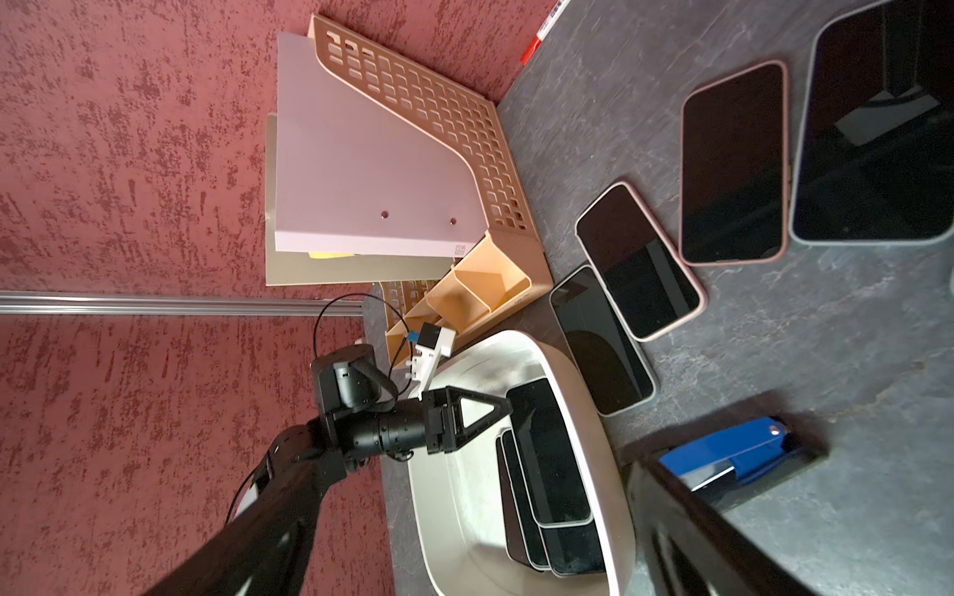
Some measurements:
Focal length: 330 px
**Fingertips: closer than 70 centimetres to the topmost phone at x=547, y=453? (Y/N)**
Y

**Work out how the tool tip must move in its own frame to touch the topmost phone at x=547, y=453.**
right 8.7 centimetres; down 24.4 centimetres; forward 20.9 centimetres

